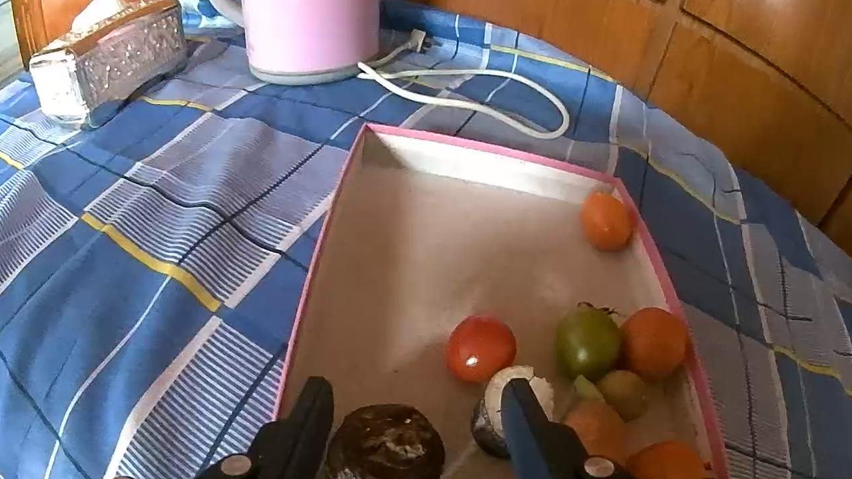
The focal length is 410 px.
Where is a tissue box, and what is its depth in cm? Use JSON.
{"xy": [98, 64], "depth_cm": 27.2}
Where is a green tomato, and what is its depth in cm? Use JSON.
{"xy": [587, 336], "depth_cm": 16.9}
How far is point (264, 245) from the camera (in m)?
0.214
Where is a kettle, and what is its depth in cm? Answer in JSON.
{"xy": [306, 10], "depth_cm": 30.9}
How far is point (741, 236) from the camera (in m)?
0.312
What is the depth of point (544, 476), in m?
0.077
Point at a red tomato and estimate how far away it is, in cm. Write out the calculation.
Location: (479, 348)
Edge pixels: (449, 369), (508, 327)
Span in the image = √((508 - 449)² + (369 - 327)²) = 72 px
True span ≈ 3.0 cm
Distance from the camera = focal length · true span / span in the image = 410 · 3.0 / 72 = 17.1 cm
